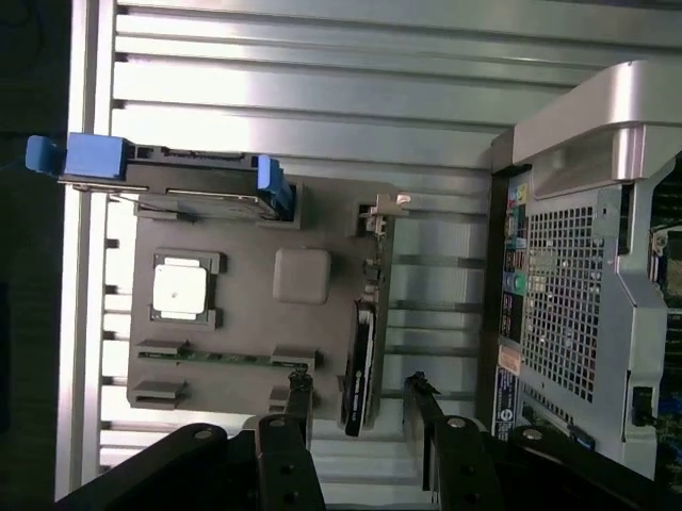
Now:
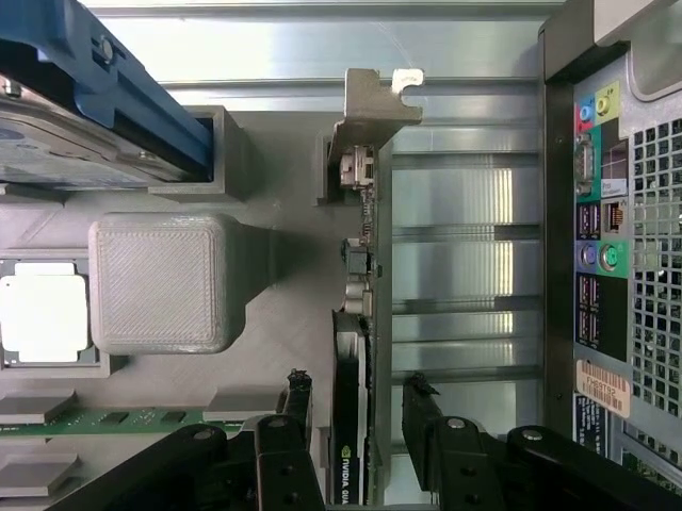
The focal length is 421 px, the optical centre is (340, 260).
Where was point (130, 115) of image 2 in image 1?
[278, 200]
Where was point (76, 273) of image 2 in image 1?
[200, 266]
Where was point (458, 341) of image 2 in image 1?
[429, 329]
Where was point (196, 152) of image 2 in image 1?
[286, 204]
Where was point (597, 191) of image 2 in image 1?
[514, 243]
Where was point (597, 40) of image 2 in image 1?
[514, 163]
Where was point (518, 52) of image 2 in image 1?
[479, 152]
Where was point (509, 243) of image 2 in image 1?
[465, 269]
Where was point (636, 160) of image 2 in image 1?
[531, 230]
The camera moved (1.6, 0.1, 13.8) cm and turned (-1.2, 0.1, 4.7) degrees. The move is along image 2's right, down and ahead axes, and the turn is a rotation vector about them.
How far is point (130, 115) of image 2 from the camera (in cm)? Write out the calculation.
In image 1: (278, 200)
Lens distortion: small
Without the rotation = (278, 200) rotated by (1.2, -0.1, -4.7) degrees = (272, 196)
Shift in x = 272 - 130 = 142 px
Pixels from centre = 272 - 340 = -68 px
Depth = (focal length × move right - pixels from centre × move ahead) / shift = (421 × 1.6 - (-68) × 13.8) / 142 = (673.6 - (-938.4)) / 142 = 1612 / 142 = 11.4 cm
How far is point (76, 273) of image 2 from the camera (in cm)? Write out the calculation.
In image 1: (200, 266)
Lens distortion: small
Without the rotation = (200, 266) rotated by (1.2, -0.1, -4.7) degrees = (200, 269)
Shift in x = 200 - 76 = 124 px
Pixels from centre = 200 - 340 = -140 px
Depth = (focal length × move right - pixels from centre × move ahead) / shift = (421 × 1.6 - (-140) × 13.8) / 124 = (673.6 - (-1932)) / 124 = 2605.6 / 124 = 21.0 cm
